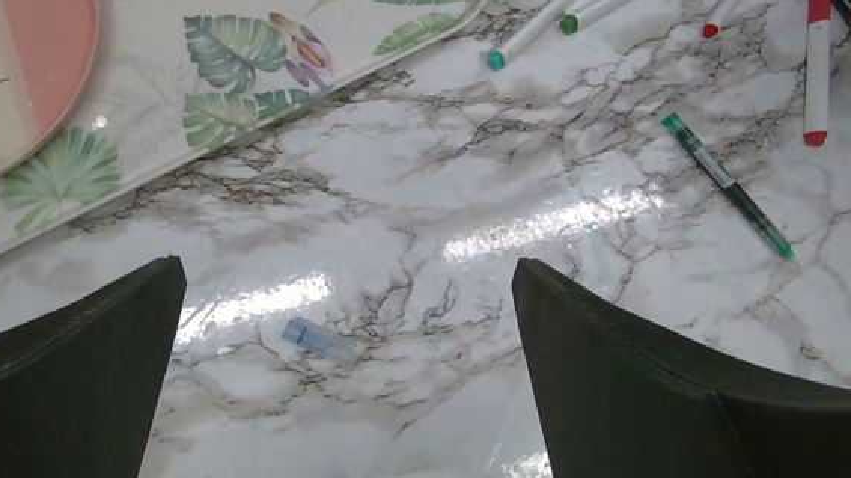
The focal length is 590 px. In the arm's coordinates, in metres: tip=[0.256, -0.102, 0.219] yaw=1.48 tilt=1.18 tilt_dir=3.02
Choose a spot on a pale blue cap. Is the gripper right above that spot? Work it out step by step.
Pale blue cap: at (318, 341)
Going straight down, the gripper lands at: (342, 333)
Offset right in the image ≈ -0.014 m
Offset up in the image ≈ -0.005 m
Image right, in the arm's axes = (cos(yaw), sin(yaw)) = (cos(1.48), sin(1.48)) = (0.091, 0.996)
Image up, in the arm's axes = (-sin(yaw), cos(yaw)) = (-0.996, 0.091)
Move = offset right · image right + offset up · image up = -0.014 · (0.091, 0.996) + (-0.005) · (-0.996, 0.091) = (0.004, -0.014) m
Goal = tip + move = (0.256, -0.102) + (0.004, -0.014) = (0.260, -0.116) m
Length of the move = √(0.004² + (-0.014)²) = 0.015 m
Lined up (within 0.02 m)? 0.015 < 0.02, so yes
